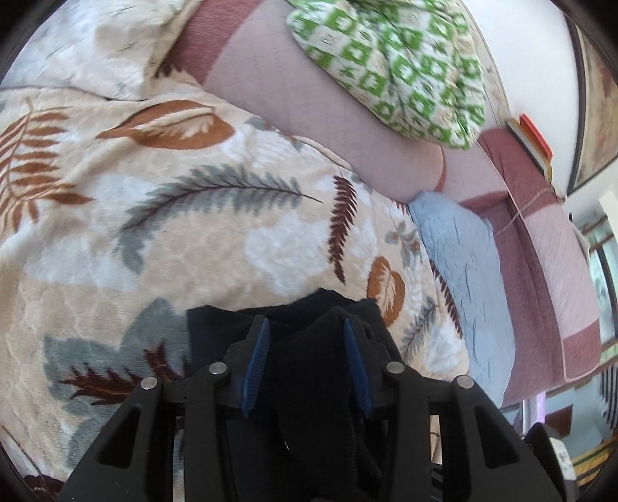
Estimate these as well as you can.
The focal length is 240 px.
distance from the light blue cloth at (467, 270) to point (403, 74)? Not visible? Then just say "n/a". 428 millimetres
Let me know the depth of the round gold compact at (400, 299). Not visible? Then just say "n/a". n/a
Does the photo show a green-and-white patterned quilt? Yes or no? Yes
